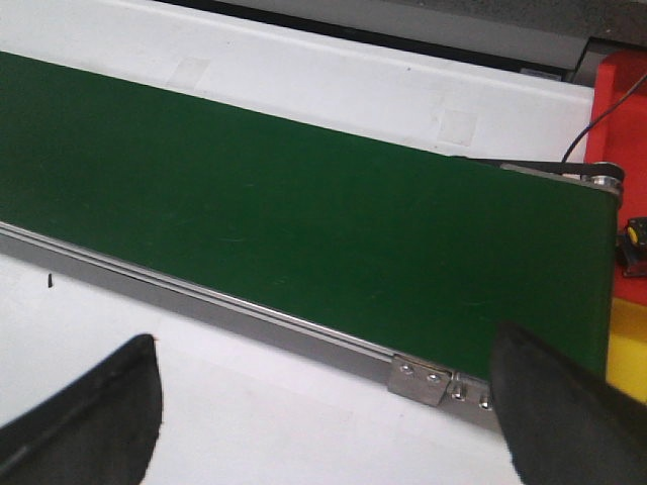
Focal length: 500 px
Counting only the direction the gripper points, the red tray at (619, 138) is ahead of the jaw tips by 13 in.
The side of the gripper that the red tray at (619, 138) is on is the right.
